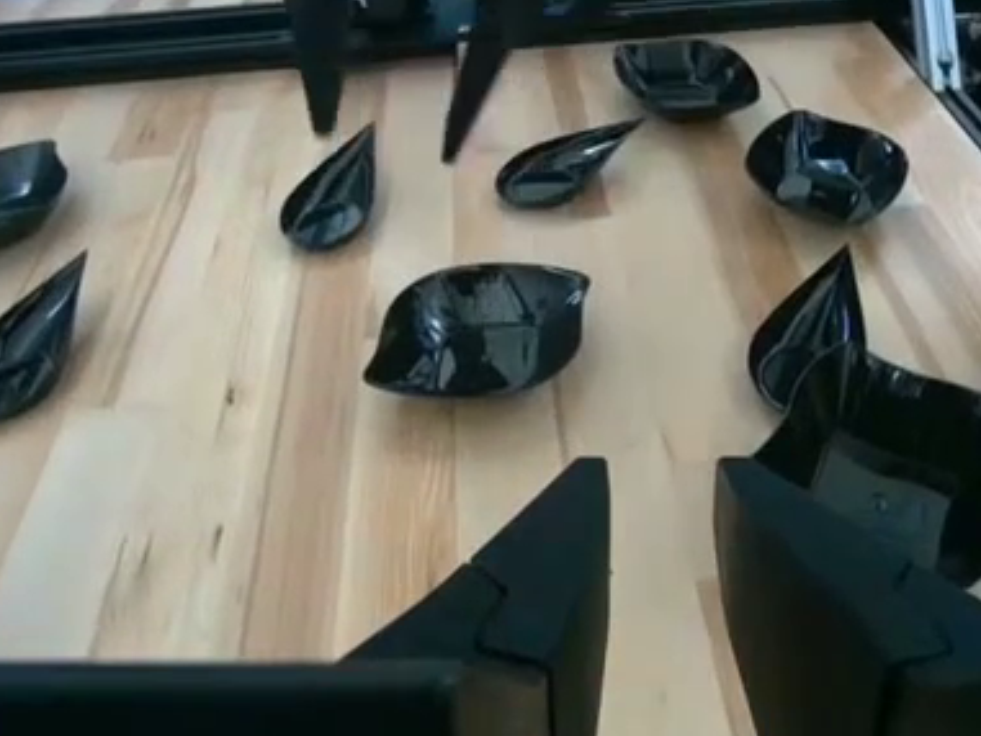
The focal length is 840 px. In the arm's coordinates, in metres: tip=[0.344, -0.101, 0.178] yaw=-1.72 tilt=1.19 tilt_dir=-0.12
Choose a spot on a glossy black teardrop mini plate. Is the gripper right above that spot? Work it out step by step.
Glossy black teardrop mini plate: pixel (3, 377)
Going straight down, the gripper lands: below the picture
Offset right in the picture ≈ -0.288 m
Offset up in the picture ≈ 0.205 m
Picture right, in the arm's axes = (cos(yaw), sin(yaw)) = (cos(-1.72), sin(-1.72)) = (-0.149, -0.989)
Picture up, in the arm's axes = (-sin(yaw), cos(yaw)) = (0.989, -0.149)
Move = offset right × picture right + offset up × picture up = -0.288 × (-0.149, -0.989) + 0.205 × (0.989, -0.149) = (0.246, 0.254) m
New position = tip + move = (0.344, -0.101) + (0.246, 0.254) = (0.590, 0.153) m
Length of the move = √(0.246² + 0.254²) = 0.354 m
Lined up (within 0.02 m)? 0.354 ≥ 0.02, so no
